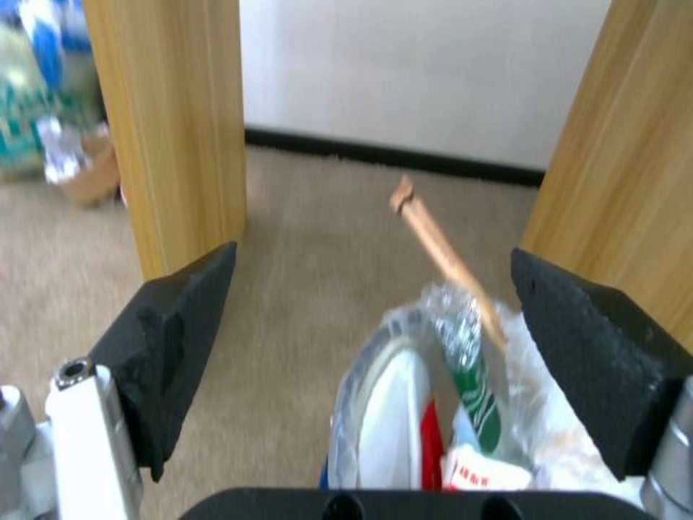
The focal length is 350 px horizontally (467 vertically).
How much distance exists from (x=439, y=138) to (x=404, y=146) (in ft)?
0.33

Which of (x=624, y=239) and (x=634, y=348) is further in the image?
(x=624, y=239)

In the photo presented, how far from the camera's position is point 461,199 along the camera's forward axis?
0.98 meters

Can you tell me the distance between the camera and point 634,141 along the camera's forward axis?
21.81 inches

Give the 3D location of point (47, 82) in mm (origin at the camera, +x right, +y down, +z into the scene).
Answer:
(-628, -287, 735)

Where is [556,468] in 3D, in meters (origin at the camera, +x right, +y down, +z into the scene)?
(0.137, 0.099, 0.227)

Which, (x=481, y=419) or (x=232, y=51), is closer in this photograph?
(x=481, y=419)

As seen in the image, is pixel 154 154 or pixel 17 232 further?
pixel 17 232

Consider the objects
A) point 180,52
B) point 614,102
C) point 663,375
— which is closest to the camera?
point 663,375

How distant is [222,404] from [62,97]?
25.76 inches

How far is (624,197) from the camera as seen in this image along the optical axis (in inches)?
22.16

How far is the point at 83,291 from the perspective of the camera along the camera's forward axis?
63.2 cm

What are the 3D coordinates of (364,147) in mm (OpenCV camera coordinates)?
(54, -253, 1024)

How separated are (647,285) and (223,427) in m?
0.64

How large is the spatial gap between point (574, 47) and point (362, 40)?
53.8cm

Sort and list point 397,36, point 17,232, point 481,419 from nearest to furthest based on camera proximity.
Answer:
1. point 481,419
2. point 17,232
3. point 397,36

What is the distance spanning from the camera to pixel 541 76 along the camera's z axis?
91.9 centimetres

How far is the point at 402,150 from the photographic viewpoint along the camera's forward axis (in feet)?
3.36

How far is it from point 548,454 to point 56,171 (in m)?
0.94

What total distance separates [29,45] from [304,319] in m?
0.70

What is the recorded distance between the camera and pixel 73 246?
700 mm

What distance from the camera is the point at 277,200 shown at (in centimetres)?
88.1

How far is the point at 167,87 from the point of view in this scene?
388 millimetres
